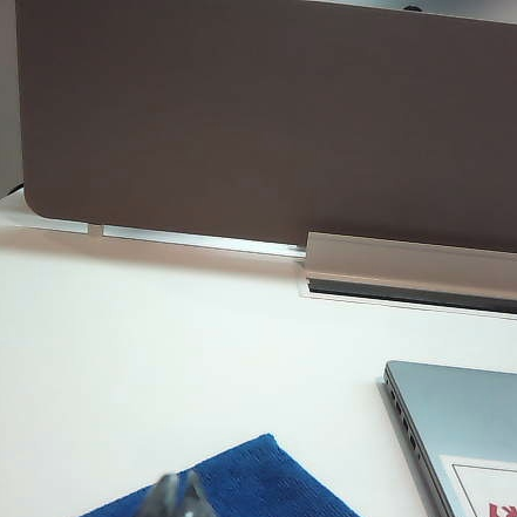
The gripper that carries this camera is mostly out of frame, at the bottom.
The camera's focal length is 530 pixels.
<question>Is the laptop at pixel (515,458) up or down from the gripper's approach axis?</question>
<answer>Down</answer>
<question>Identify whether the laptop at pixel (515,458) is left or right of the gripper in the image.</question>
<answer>Right</answer>
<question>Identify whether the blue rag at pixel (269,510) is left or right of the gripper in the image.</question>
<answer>Right</answer>
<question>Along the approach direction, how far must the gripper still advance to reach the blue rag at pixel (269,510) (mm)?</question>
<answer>Approximately 147 mm</answer>
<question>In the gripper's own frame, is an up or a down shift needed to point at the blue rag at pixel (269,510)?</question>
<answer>Down</answer>
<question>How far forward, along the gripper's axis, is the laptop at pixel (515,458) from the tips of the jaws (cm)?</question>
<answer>Approximately 20.8 cm</answer>
